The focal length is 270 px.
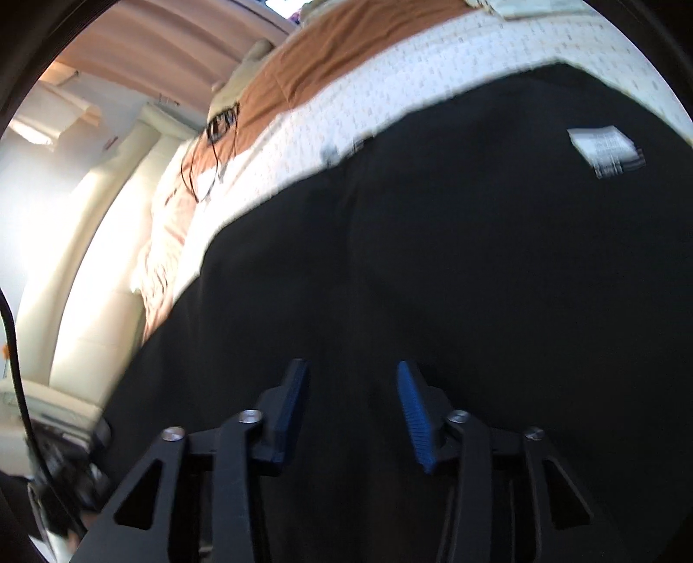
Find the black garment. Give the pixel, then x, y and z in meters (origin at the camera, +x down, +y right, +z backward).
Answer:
(477, 260), at (-0.019, 0.066, -0.128)

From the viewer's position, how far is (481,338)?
4.48 inches

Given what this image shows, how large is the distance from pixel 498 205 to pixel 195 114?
6.093 feet

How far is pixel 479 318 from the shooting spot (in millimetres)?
118

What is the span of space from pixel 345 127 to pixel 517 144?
256 mm

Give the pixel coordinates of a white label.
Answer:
(604,150)

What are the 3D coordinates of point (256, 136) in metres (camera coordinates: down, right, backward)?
(-0.429, -0.250, -0.585)

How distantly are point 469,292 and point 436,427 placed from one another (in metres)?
0.077

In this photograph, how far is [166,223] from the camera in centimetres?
72.2

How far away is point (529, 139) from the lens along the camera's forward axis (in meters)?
0.124

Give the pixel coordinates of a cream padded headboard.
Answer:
(100, 260)

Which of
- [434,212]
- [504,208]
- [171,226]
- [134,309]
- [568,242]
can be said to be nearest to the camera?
[568,242]

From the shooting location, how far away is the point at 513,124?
0.440 ft

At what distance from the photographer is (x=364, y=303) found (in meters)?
0.162

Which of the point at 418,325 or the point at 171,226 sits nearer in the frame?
the point at 418,325

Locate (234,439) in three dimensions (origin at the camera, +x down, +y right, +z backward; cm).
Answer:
(4.1, -3.3, -6.3)

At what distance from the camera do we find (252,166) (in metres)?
0.536

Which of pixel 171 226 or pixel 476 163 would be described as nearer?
pixel 476 163

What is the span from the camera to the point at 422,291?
5.60 inches
